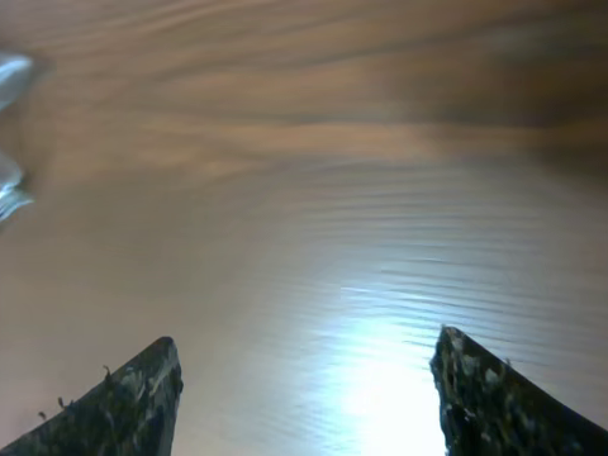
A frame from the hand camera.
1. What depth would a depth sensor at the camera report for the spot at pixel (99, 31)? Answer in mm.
242 millimeters
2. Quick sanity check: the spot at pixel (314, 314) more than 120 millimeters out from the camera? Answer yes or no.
yes
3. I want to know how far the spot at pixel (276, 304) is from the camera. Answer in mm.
209 millimeters
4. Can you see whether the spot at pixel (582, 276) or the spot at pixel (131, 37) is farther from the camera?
the spot at pixel (131, 37)
